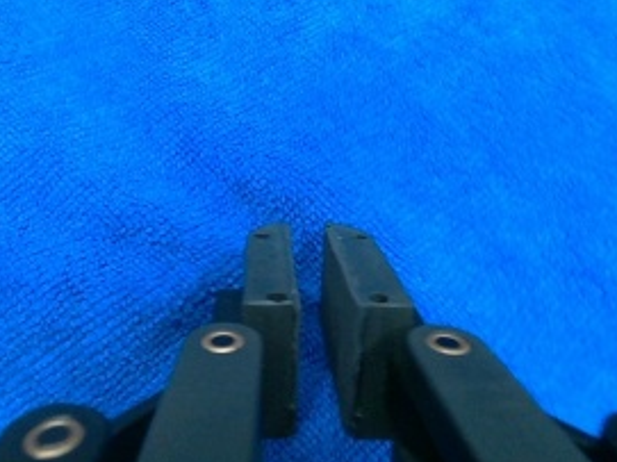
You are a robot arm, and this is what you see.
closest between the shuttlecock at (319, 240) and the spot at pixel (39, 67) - No shuttlecock in view
towel (x, y) - (461, 101)
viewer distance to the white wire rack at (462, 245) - White wire rack not visible
distance camera to the spot at pixel (583, 130) - 18.8 centimeters
